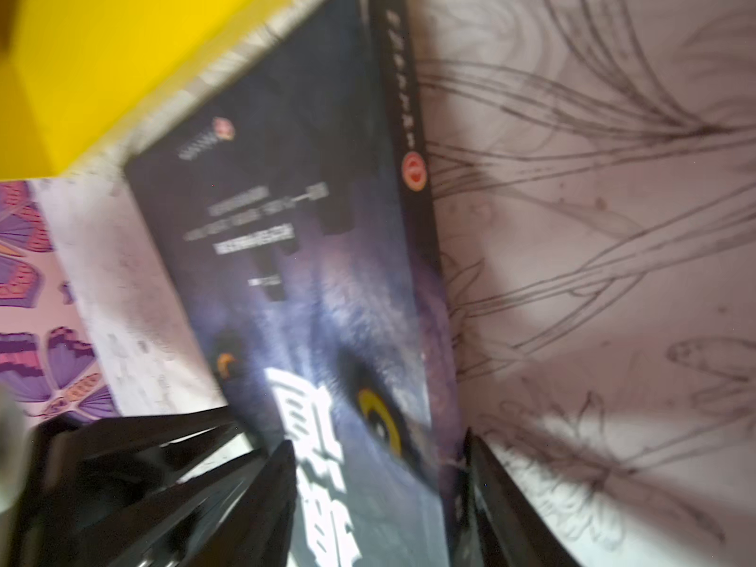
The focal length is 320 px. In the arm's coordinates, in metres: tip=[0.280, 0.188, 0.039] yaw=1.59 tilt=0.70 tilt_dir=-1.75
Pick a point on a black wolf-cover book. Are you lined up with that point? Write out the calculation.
Black wolf-cover book: at (283, 187)
Where the gripper would land if lowered straight down: (389, 440)
Offset right in the picture ≈ -0.040 m
Offset up in the picture ≈ 0.070 m
Picture right, in the arm's axes = (cos(yaw), sin(yaw)) = (cos(1.59), sin(1.59)) = (-0.019, 1.000)
Picture up, in the arm's axes = (-sin(yaw), cos(yaw)) = (-1.000, -0.019)
Move = offset right * picture right + offset up * picture up = -0.040 * (-0.019, 1.000) + 0.070 * (-1.000, -0.019) = (-0.069, -0.041) m
Goal = tip + move = (0.280, 0.188) + (-0.069, -0.041) = (0.211, 0.147) m
Distance to move = sqrt((-0.069)^2 + (-0.041)^2) = 0.080 m
Lined up (within 0.02 m)? 0.080 >= 0.02, so no
